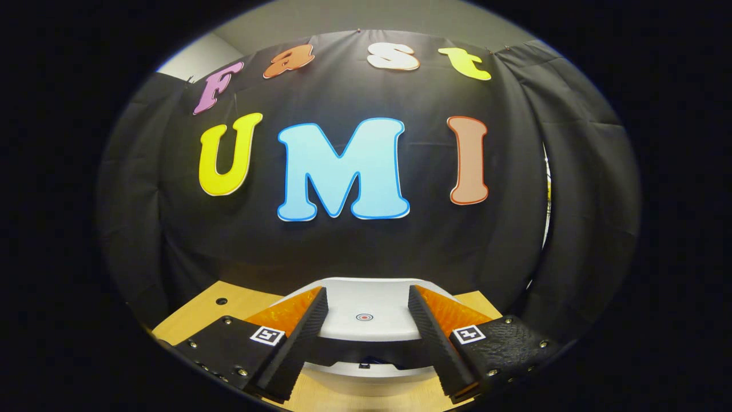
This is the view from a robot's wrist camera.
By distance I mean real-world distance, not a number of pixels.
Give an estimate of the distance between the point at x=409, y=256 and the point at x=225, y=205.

Straight line: 629 millimeters.

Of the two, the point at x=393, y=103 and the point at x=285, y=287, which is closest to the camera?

The point at x=393, y=103 is nearer the lens.

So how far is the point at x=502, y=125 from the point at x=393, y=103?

My estimate is 401 millimeters.

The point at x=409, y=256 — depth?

513 millimeters, roughly.

